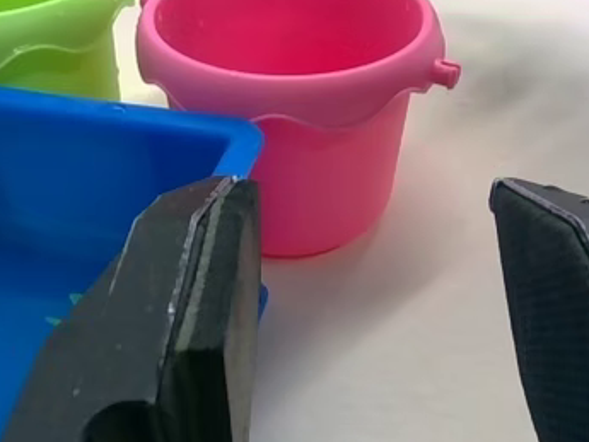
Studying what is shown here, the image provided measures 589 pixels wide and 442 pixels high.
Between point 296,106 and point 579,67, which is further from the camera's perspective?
point 579,67

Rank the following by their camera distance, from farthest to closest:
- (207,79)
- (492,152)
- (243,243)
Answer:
1. (492,152)
2. (207,79)
3. (243,243)

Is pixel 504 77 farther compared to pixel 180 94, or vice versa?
pixel 504 77

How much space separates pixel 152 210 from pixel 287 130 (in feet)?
0.550

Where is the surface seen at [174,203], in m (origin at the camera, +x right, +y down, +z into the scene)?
(-0.014, -0.002, 0.077)

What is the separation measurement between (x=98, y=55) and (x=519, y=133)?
21.6 cm

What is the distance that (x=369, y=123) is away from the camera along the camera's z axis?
0.248m

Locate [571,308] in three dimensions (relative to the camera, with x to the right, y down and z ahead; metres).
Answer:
(0.029, 0.009, 0.068)

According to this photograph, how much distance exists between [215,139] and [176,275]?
6.52 inches

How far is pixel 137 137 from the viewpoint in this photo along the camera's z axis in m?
0.237

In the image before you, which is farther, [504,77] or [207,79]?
[504,77]

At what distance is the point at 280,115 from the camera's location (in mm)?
232

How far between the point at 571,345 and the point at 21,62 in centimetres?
23.9

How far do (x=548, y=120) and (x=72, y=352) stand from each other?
1.150 feet

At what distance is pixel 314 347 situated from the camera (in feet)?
0.812

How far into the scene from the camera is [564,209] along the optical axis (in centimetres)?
7.4

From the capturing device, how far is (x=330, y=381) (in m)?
0.235

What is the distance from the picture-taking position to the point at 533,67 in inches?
15.96

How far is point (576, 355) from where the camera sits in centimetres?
6.7

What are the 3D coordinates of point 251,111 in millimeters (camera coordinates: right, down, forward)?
(-15, -38, 230)

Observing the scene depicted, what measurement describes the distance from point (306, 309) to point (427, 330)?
0.156 ft

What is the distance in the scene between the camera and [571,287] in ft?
0.223

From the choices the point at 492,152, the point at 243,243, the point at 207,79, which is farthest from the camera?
the point at 492,152
